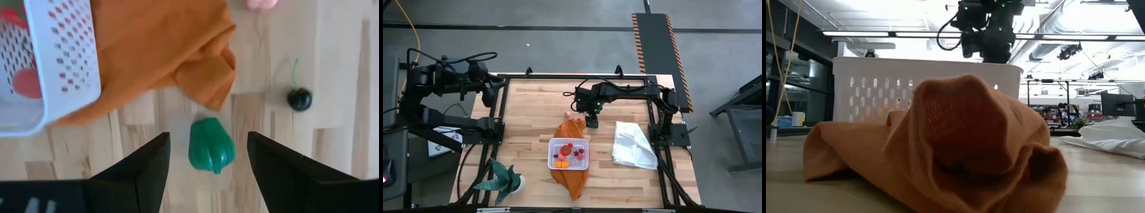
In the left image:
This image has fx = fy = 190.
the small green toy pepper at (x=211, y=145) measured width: 5 cm
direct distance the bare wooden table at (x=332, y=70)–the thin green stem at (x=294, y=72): 4 cm
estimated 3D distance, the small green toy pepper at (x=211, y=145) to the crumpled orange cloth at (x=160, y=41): 12 cm
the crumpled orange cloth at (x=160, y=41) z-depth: 20 cm
